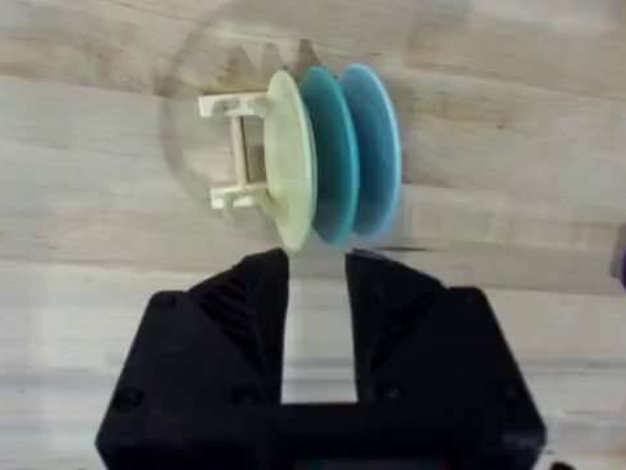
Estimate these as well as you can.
the rack located at x=239, y=150 farther than the teal plates located at x=346, y=144 by: 9.7 centimetres.
camera range to the spot at pixel x=124, y=317: 39.4 centimetres.
dist the rack located at x=239, y=150 to the teal plates located at x=346, y=144: 12.3 centimetres.
camera-to-spot at pixel x=597, y=293 distance: 47.3 centimetres.
range offset the spot at pixel x=337, y=250 behind the spot at pixel x=172, y=111: 6.0 centimetres.
measured depth of the spot at pixel x=44, y=320: 38.3 centimetres.
